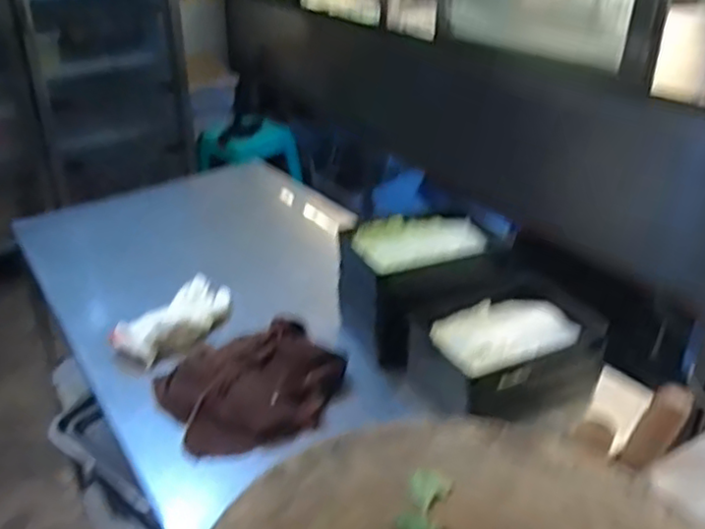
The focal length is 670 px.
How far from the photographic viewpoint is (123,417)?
77.0cm

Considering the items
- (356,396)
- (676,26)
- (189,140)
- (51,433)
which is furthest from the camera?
(189,140)

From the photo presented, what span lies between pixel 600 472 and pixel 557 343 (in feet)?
0.730

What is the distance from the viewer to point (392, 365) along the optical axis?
0.827m

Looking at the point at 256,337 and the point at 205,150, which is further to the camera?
the point at 205,150

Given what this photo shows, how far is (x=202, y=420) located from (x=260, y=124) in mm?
2079

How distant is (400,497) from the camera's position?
0.537 m

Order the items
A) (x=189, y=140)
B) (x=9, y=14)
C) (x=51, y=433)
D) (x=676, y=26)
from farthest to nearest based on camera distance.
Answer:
(x=189, y=140), (x=9, y=14), (x=676, y=26), (x=51, y=433)

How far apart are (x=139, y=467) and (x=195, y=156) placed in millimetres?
2130

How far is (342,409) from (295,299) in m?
0.632

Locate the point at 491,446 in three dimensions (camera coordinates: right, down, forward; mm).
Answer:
(115, 154, 589)

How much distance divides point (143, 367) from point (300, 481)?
1.204ft

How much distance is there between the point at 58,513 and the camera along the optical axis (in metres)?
1.546

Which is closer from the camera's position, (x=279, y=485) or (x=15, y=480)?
(x=279, y=485)

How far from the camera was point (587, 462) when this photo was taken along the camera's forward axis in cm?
59.1

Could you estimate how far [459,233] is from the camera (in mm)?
900

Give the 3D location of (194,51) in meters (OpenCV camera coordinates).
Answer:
(-0.634, -0.853, 2.620)

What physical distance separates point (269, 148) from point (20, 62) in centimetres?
92.3

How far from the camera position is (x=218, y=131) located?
2.746m

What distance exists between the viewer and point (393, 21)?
2.219 m

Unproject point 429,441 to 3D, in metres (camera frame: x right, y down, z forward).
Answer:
(0.064, 0.151, 0.590)

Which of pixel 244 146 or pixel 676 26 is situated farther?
pixel 244 146

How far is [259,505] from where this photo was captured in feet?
1.706
